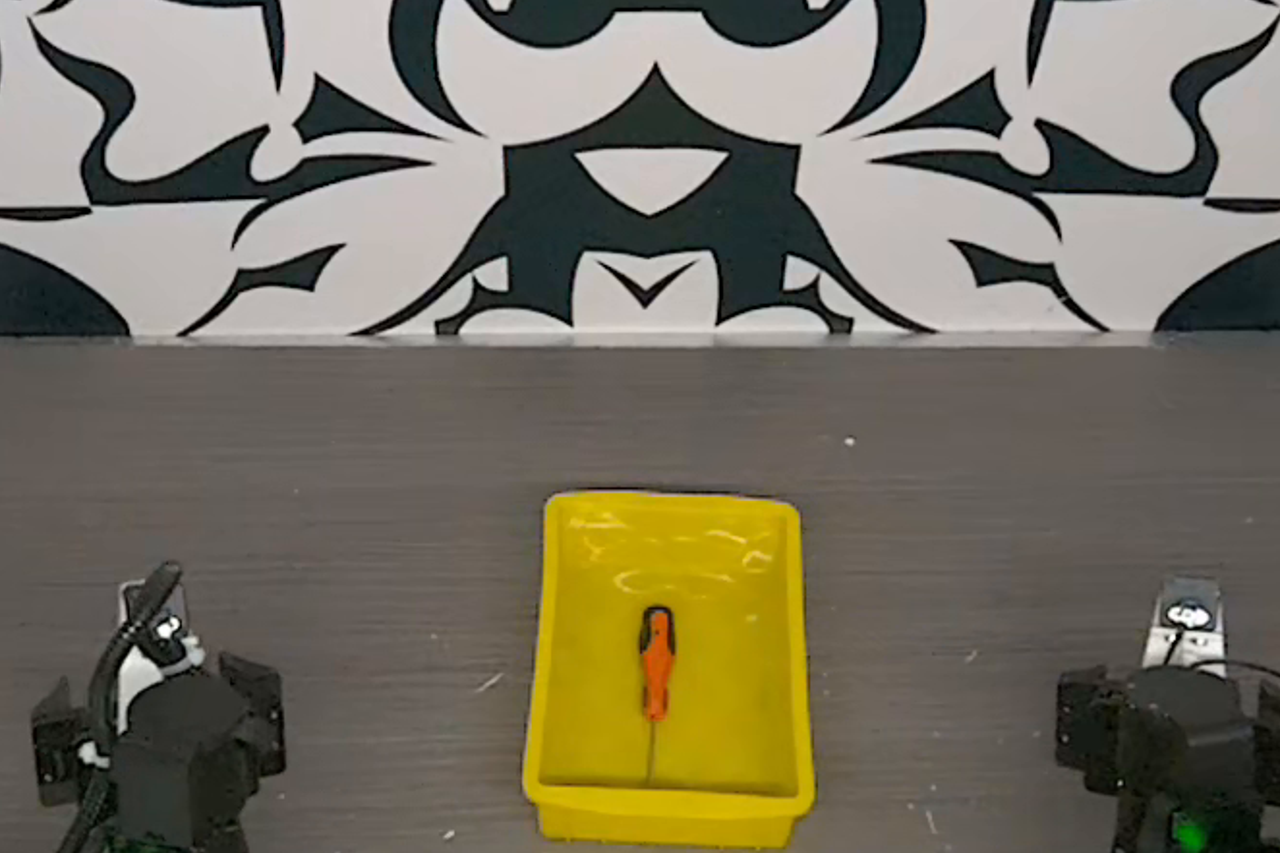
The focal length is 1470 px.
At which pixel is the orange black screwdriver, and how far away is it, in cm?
(658, 631), 102.7 cm
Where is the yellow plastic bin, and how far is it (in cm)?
(726, 761), 99.0 cm
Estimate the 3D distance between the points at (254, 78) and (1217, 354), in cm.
82.3
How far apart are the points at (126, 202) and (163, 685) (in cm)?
57.2
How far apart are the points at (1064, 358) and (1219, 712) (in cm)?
56.6
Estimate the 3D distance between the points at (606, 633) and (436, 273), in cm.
36.2
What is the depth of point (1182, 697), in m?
0.754
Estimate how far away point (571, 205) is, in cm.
117.8
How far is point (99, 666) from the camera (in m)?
0.660
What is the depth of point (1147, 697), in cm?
75.4
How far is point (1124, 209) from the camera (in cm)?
118.4
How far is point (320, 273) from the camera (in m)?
1.230
